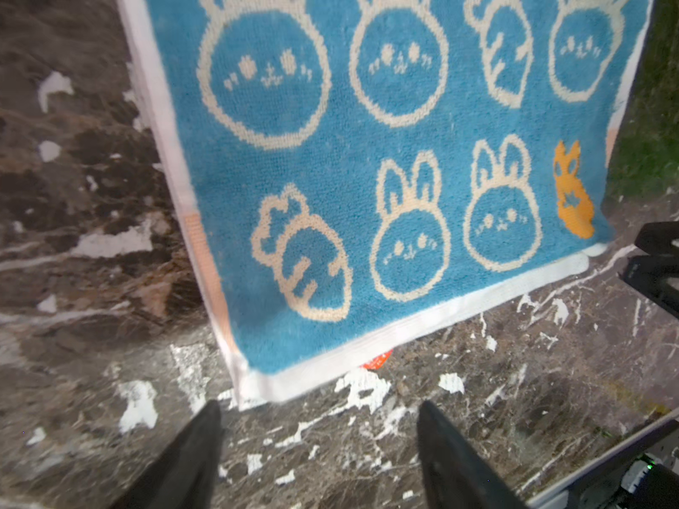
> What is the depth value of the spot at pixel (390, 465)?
19.4 cm
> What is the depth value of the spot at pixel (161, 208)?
10.6 cm
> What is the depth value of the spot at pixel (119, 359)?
11.1 cm
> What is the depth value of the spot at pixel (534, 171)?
17.3 cm
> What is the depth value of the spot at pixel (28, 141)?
8.6 cm
